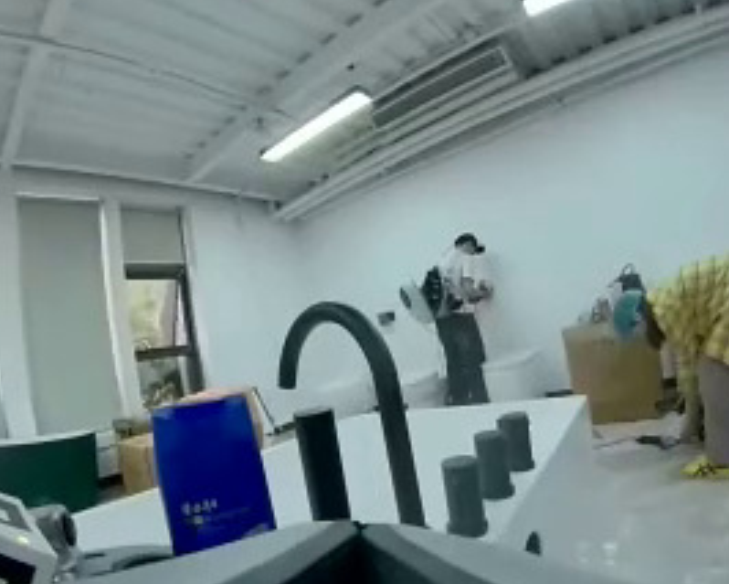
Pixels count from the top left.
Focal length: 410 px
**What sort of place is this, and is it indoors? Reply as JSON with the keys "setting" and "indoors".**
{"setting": "room with white walls and an exposed ceiling", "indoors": true}

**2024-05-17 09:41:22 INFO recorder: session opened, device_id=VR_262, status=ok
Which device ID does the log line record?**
The log line records the device ID VR_262.

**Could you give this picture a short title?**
Two People Busy Behind a Black Faucet

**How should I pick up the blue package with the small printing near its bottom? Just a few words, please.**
Grip both sides gently, keep upright

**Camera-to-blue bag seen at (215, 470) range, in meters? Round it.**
0.2 metres

